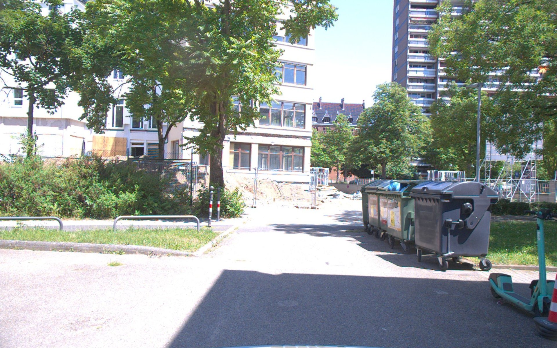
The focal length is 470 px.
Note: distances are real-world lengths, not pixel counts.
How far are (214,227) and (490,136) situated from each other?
1382 centimetres

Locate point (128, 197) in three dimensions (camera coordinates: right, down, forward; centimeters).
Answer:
(-478, 78, 1445)

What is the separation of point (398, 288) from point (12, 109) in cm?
4706

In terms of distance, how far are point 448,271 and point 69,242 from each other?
6.87 meters

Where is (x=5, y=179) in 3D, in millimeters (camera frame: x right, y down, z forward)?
(-7886, 229, 13322)

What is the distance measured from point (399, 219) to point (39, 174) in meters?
10.7

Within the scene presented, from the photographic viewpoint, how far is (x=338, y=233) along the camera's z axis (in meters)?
13.7

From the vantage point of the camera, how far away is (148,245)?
889 cm

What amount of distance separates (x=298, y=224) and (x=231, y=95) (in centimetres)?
521

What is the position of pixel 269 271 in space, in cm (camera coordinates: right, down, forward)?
(-22, 157, 772)

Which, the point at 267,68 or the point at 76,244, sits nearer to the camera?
the point at 76,244

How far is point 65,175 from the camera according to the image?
14.5 m

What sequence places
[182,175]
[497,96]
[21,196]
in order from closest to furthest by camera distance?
[21,196], [497,96], [182,175]

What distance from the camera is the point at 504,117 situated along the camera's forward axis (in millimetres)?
20563

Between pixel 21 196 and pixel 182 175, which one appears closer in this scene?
pixel 21 196

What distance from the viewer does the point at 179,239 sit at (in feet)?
33.8

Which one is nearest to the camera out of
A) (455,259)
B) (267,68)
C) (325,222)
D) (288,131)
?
(455,259)

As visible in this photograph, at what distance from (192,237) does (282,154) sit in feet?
119

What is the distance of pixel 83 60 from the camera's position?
15.0m

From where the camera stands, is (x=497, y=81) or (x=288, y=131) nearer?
(x=497, y=81)

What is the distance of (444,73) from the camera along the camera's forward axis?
17246 millimetres

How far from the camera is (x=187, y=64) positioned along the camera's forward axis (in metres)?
15.3

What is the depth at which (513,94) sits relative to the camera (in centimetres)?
1953
